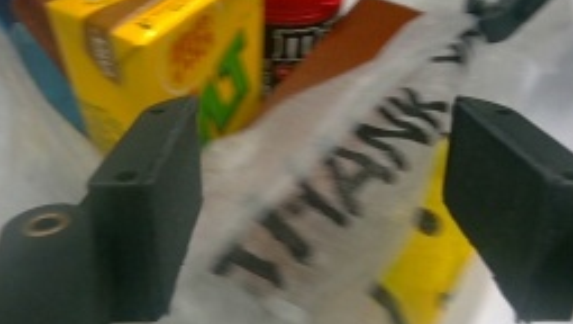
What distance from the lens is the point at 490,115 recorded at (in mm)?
97

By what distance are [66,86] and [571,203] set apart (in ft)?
0.558

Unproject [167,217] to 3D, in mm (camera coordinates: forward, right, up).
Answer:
(85, -20, -9)

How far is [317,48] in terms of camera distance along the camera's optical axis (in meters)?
0.229

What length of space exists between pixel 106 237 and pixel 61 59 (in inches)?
4.65

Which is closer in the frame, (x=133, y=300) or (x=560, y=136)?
(x=133, y=300)

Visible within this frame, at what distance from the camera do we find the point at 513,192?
8.5cm

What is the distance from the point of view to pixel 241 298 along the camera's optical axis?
147 millimetres

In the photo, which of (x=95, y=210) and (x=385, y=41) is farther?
(x=385, y=41)

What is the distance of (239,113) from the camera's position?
0.661 feet

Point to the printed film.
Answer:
(344, 183)

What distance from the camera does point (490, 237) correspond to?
9.4 centimetres

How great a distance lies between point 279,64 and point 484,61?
10.8 cm

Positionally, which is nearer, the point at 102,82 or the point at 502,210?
the point at 502,210

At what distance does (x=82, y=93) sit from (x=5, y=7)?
1.66 inches

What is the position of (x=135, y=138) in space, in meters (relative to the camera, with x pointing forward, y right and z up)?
(0.091, -0.028, 0.004)

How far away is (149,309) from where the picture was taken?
0.276 feet

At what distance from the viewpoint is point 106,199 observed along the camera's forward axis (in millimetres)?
77
